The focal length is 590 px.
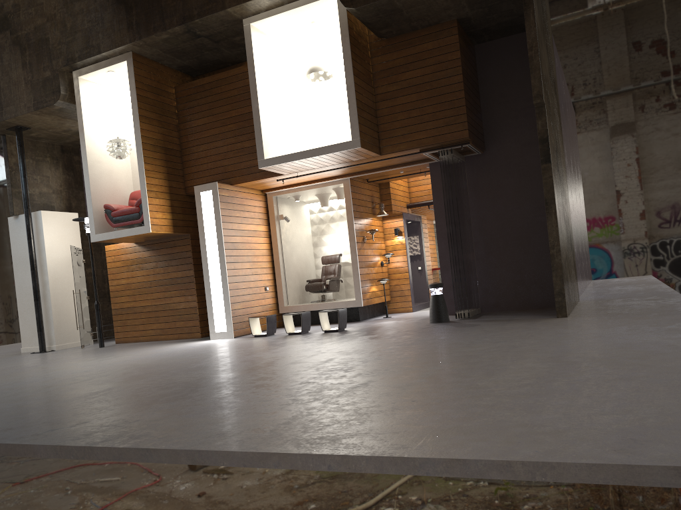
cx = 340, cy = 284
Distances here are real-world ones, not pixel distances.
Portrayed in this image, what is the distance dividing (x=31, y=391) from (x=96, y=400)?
167 centimetres

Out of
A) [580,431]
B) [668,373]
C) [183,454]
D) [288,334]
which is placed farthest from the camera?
[288,334]

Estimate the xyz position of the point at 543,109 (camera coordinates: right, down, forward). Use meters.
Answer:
(3.04, -2.61, 8.81)

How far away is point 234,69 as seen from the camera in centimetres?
1178

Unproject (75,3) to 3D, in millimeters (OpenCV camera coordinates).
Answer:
(-5208, -5526, 11576)

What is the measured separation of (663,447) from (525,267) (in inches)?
338

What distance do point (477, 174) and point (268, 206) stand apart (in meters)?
4.60

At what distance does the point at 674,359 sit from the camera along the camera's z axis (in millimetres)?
4696

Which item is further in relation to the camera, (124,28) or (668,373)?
(124,28)

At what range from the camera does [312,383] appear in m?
5.37

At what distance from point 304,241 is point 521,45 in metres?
6.31

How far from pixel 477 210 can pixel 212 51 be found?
20.2 feet

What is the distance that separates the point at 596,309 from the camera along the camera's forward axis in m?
9.65

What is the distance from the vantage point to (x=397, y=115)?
34.1 ft

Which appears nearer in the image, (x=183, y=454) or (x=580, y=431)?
(x=580, y=431)

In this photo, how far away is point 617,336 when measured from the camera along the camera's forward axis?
6.31m

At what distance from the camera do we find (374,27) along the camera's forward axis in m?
9.90

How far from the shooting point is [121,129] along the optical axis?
12937mm

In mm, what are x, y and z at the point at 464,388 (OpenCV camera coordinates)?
(937, 785, 4448)

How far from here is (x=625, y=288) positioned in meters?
14.1

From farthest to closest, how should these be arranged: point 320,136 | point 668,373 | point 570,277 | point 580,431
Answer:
point 320,136
point 570,277
point 668,373
point 580,431

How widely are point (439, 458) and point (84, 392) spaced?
4731 mm

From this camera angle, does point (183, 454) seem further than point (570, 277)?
No
